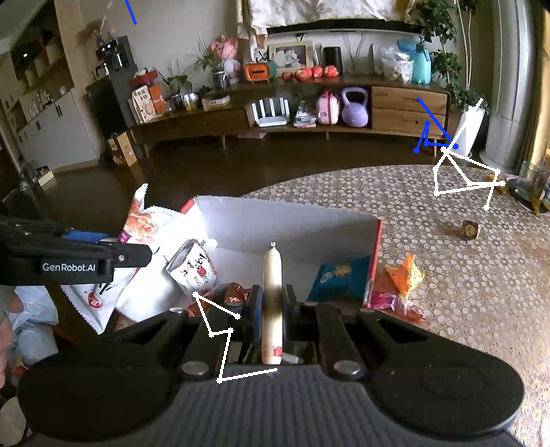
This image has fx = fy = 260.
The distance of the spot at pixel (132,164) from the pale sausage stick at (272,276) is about 248.4 cm.
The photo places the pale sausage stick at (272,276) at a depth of 13.1 cm.
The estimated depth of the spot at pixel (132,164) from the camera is 214.1 cm.
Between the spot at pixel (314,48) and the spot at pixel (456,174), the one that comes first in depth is the spot at pixel (456,174).
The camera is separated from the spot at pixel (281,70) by 159.9 cm.
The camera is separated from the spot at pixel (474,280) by 30.8 cm.
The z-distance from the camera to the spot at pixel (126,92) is 183.8 cm.
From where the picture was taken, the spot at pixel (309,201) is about 51.1 cm away.
